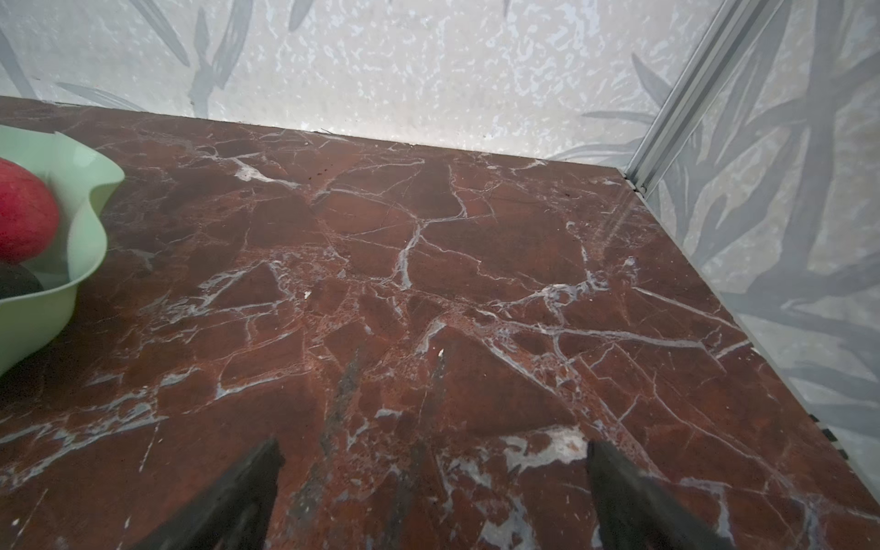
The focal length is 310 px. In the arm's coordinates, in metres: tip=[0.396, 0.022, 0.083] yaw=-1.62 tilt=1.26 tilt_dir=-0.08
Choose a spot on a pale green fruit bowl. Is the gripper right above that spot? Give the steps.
Pale green fruit bowl: at (80, 176)
Going straight down, the gripper lands at: (408, 511)
Gap right in the image ≈ -0.205 m
Gap up in the image ≈ 0.140 m
Image right, in the arm's axes = (cos(yaw), sin(yaw)) = (cos(-1.62), sin(-1.62)) = (-0.049, -0.999)
Image up, in the arm's axes = (-sin(yaw), cos(yaw)) = (0.999, -0.049)
Move = gap right · image right + gap up · image up = -0.205 · (-0.049, -0.999) + 0.140 · (0.999, -0.049) = (0.150, 0.198) m
New position = tip + move = (0.396, 0.022) + (0.150, 0.198) = (0.546, 0.220) m
Distance to move = √(0.150² + 0.198²) = 0.248 m
Lined up (within 0.02 m)? 0.248 ≥ 0.02, so no
